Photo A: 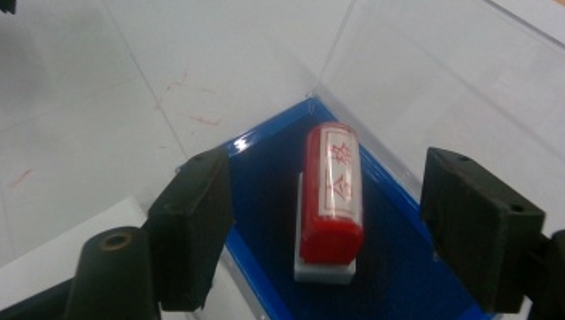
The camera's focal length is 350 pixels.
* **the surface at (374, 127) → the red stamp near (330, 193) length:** 10 cm
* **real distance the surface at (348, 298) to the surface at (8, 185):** 18 cm
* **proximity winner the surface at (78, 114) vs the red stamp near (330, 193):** The red stamp near (330, 193)
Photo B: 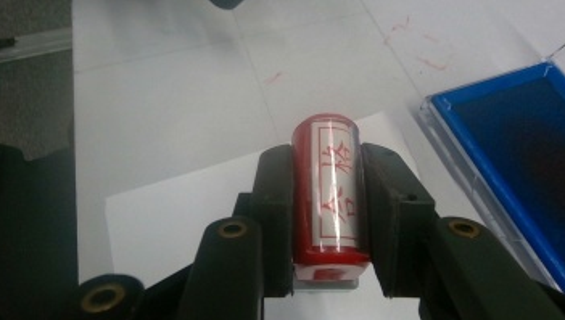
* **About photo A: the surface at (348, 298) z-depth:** 14 cm
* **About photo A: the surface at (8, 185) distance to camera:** 19 cm
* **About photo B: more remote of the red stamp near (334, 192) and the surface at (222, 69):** The surface at (222, 69)
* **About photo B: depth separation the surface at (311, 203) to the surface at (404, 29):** 15 cm
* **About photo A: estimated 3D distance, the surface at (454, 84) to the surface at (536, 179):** 7 cm
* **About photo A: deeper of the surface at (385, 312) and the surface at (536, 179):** The surface at (536, 179)
